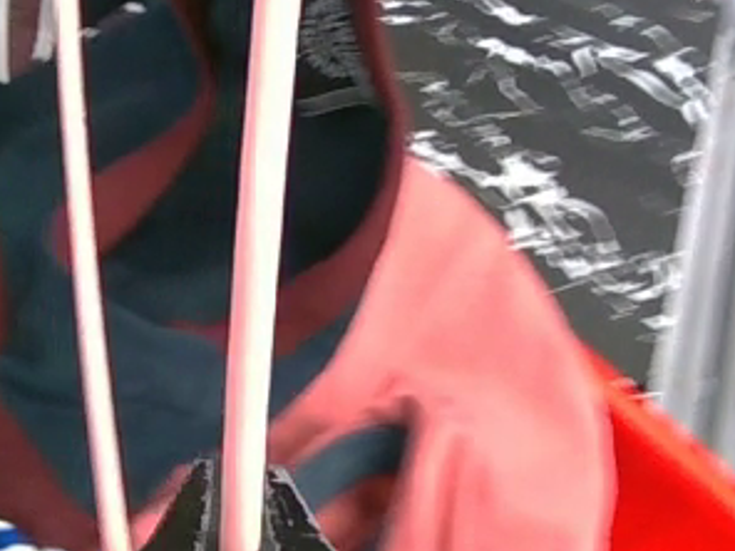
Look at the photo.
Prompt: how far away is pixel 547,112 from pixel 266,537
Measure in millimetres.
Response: 492 mm.

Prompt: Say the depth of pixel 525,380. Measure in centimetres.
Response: 34.6 cm.

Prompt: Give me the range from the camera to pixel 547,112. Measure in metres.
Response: 0.573 m.

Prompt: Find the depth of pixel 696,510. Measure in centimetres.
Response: 36.6 cm.

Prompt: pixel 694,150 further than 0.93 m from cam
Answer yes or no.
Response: No.

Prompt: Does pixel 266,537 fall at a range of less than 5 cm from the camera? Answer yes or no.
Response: No.

